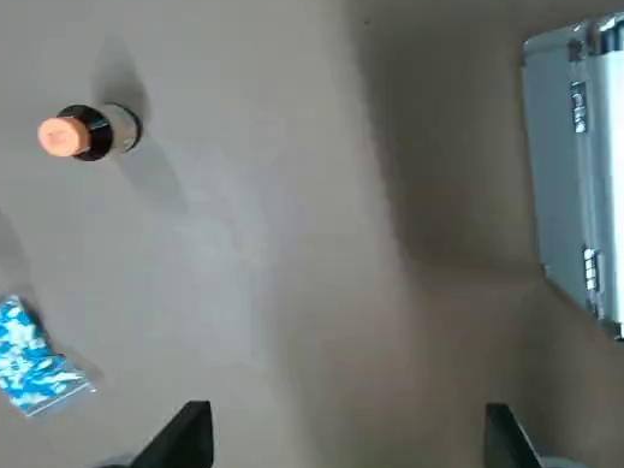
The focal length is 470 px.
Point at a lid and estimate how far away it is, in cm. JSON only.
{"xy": [63, 135], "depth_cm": 34.5}
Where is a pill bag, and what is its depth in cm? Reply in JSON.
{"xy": [35, 378], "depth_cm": 50.5}
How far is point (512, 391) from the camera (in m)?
0.569
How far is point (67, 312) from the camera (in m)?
0.492
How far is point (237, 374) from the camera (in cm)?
53.3
